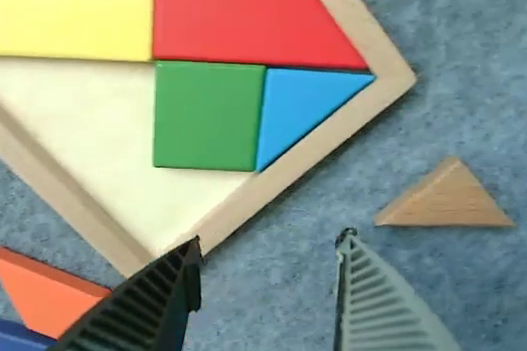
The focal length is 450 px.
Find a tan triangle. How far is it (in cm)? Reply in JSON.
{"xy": [447, 198], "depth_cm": 15.4}
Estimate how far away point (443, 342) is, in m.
0.084
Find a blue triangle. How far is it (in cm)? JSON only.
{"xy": [299, 96], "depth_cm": 14.5}
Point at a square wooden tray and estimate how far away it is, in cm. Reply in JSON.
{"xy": [131, 208], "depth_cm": 16.6}
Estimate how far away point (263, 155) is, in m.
0.151
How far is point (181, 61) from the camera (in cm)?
14.4
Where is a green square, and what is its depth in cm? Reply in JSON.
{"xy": [207, 101], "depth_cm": 14.6}
